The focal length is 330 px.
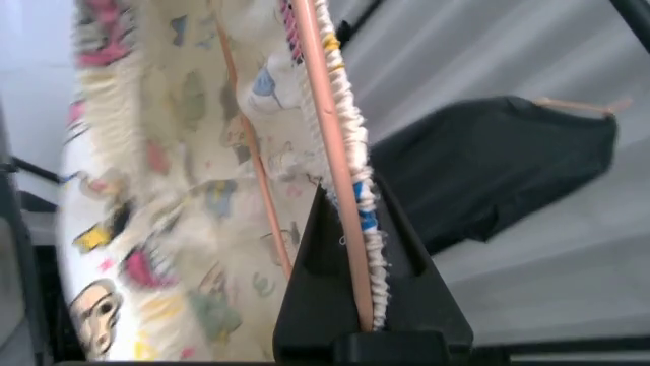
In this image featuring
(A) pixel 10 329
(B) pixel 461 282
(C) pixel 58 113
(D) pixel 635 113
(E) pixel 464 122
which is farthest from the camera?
(B) pixel 461 282

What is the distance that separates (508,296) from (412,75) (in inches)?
33.97

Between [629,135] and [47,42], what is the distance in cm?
168.9

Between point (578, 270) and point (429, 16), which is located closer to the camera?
point (578, 270)

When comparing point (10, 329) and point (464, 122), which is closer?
point (10, 329)

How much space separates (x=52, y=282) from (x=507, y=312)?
126.6cm

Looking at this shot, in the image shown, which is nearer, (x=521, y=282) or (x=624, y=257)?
(x=624, y=257)

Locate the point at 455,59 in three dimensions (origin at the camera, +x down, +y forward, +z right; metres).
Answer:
(-0.426, 1.139, 0.456)

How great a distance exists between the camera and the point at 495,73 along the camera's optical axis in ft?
3.408

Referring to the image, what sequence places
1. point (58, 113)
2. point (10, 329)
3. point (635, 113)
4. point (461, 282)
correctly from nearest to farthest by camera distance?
1. point (10, 329)
2. point (635, 113)
3. point (58, 113)
4. point (461, 282)

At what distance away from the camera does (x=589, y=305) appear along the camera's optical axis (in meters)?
0.914

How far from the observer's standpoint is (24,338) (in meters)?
0.274

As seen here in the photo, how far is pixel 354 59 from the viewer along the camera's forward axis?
4.836 feet

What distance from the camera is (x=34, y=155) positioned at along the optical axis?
2.949 ft

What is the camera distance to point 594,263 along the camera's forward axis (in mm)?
888

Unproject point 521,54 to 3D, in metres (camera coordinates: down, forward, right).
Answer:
(-0.381, 0.973, 0.589)

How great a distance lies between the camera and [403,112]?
134.0 cm

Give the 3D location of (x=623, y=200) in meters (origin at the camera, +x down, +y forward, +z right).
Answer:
(0.048, 0.806, 0.744)

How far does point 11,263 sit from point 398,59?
1299 millimetres

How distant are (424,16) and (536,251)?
89.0cm

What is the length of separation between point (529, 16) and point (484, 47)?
0.143m

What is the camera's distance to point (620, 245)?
84.0 cm

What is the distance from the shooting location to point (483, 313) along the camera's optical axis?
1.154 metres
